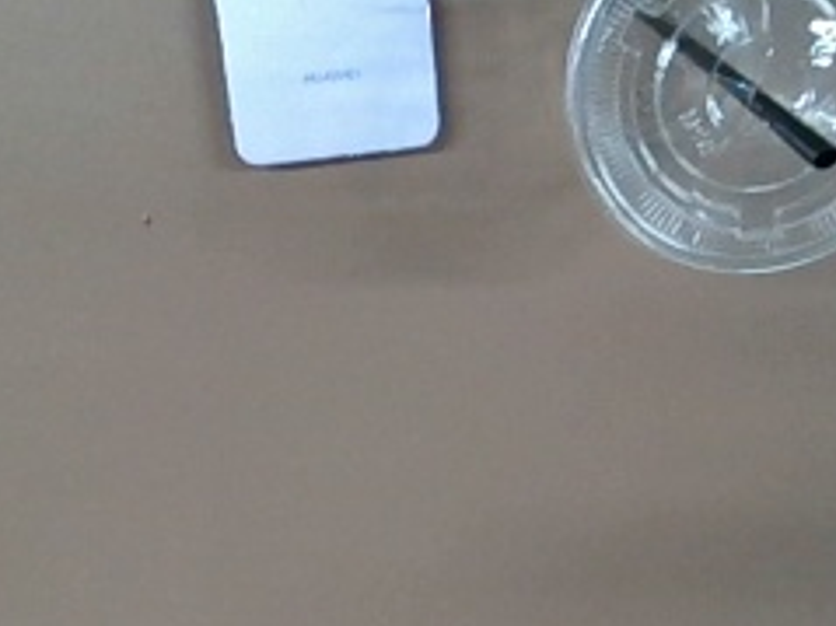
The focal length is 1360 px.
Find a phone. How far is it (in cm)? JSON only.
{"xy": [323, 33], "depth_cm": 47.4}
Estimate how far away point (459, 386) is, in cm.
52.7
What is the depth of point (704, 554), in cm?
54.7
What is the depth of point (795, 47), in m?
0.36
